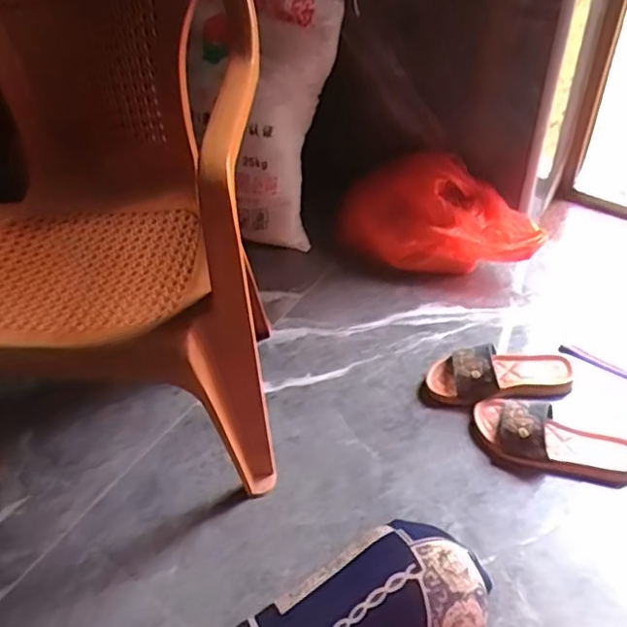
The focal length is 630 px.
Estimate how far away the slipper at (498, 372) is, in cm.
97.0
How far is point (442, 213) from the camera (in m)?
1.086
